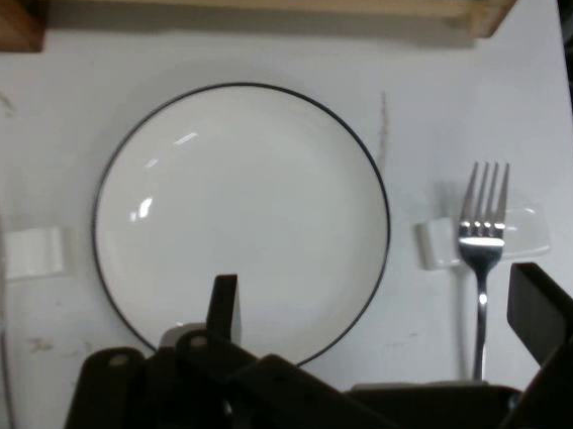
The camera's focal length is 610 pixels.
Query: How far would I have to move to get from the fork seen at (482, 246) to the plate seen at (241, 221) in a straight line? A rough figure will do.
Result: 15 cm
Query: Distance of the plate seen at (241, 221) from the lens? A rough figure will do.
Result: 40 cm
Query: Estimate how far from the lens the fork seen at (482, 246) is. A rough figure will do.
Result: 39 cm
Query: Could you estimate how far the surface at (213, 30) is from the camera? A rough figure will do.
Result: 43 cm
